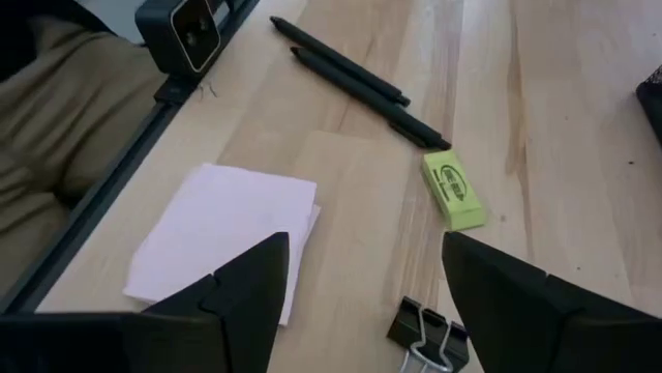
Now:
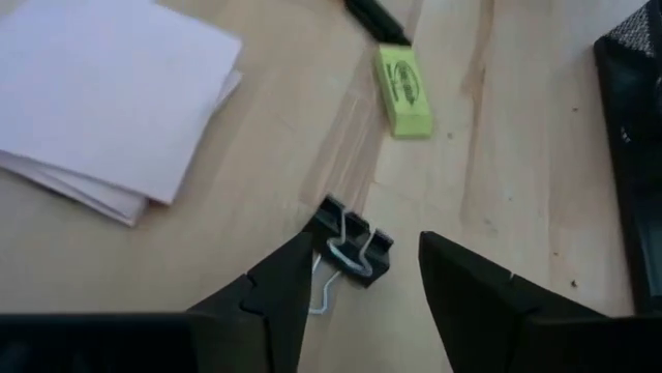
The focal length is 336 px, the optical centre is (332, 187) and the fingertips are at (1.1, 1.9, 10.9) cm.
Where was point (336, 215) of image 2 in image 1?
[415, 314]
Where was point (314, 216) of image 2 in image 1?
[396, 318]
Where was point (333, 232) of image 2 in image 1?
[415, 333]
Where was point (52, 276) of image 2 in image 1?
out of view
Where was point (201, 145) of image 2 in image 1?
[301, 271]
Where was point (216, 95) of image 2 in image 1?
[305, 229]
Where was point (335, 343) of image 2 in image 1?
out of view
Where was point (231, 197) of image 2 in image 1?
[329, 310]
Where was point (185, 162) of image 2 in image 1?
[293, 290]
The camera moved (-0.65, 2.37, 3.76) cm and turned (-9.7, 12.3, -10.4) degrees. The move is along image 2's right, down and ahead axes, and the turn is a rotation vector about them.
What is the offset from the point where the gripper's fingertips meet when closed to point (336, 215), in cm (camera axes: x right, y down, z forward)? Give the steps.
Same point in image 1: (415, 314)
Lens distortion: small
With the camera's turn undone = (415, 314) rotated by (9.7, -12.3, 10.4) degrees = (322, 256)
Disparity in y = 256 - 215 = 41 px
Pixels from centre = 256 - 187 = 69 px
Depth = (focal length · move down - pixels from centre · move ahead) / disparity = (336 · 2.37 - 69 · 3.76) / 41 = (796.32 - 259.44) / 41 = 536.88 / 41 = 13.1 cm
Right of the camera = (x - centre x) · depth / focal length = (336 - 332) · 13.1 / 336 = 0.2 cm
Down from the camera = (y - centre y) · depth / focal length = (215 - 187) · 13.1 / 336 = 1.1 cm
From the fingertips = (right, down, depth) - fingertips = (0.2, 1.1, 13.1) - (1.1, 1.9, 10.9) = (-0.9, -0.8, 2.2) cm
Between the fingers? no
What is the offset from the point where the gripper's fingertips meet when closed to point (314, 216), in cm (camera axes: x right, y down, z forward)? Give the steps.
Same point in image 1: (396, 318)
Lens distortion: small
With the camera's turn undone = (396, 318) rotated by (9.7, -12.3, 10.4) degrees = (304, 257)
Disparity in y = 257 - 216 = 41 px
Pixels from centre = 257 - 187 = 70 px
Depth = (focal length · move down - pixels from centre · move ahead) / disparity = (336 · 2.37 - 70 · 3.76) / 41 = (796.32 - 263.2) / 41 = 533.12 / 41 = 13.0 cm
Right of the camera = (x - centre x) · depth / focal length = (314 - 332) · 13.0 / 336 = -0.7 cm
Down from the camera = (y - centre y) · depth / focal length = (216 - 187) · 13.0 / 336 = 1.1 cm
From the fingertips = (right, down, depth) - fingertips = (-0.7, 1.1, 13.0) - (1.1, 1.9, 10.9) = (-1.8, -0.8, 2.1) cm
Between the fingers? no
